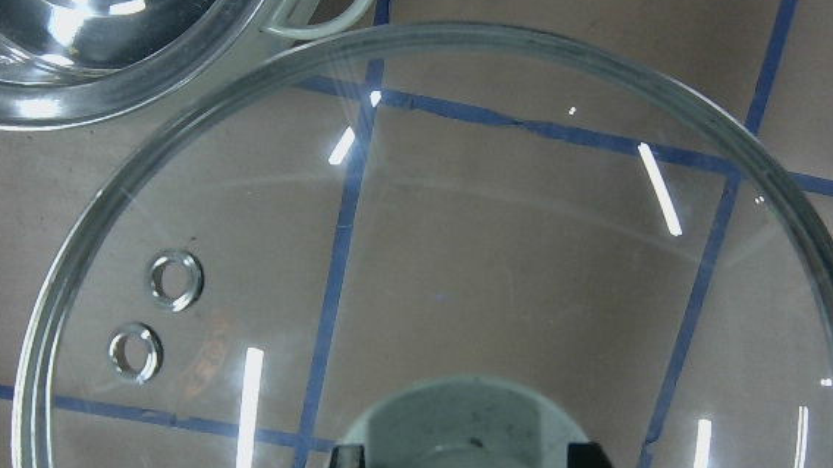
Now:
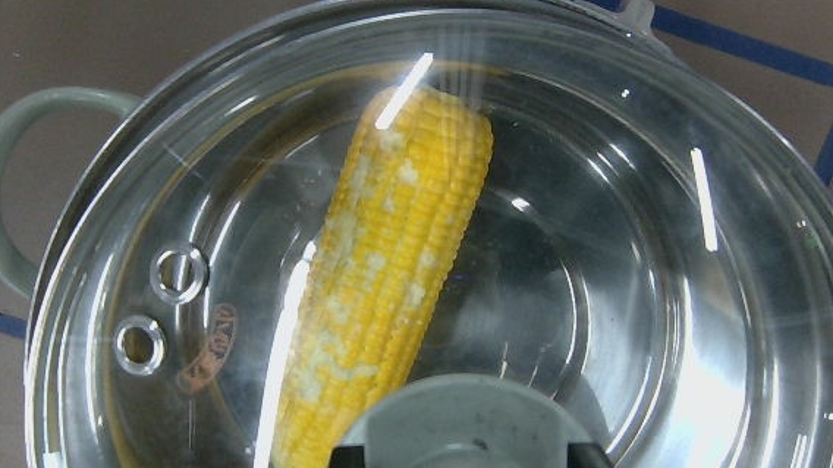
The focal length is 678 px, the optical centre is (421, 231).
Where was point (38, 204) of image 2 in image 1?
out of view
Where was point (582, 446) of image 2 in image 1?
on the gripper
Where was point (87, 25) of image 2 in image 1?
out of view
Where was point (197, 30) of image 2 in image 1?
out of view
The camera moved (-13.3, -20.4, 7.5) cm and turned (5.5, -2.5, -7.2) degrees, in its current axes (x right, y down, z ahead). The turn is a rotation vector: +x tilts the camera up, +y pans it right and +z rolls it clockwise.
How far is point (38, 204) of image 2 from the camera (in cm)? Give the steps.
Same point in image 1: out of view, so can't triangulate
Depth: about 33.0 cm
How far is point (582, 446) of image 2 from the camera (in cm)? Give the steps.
Same point in image 1: it moves with the camera, so can't triangulate
Depth: about 15.2 cm
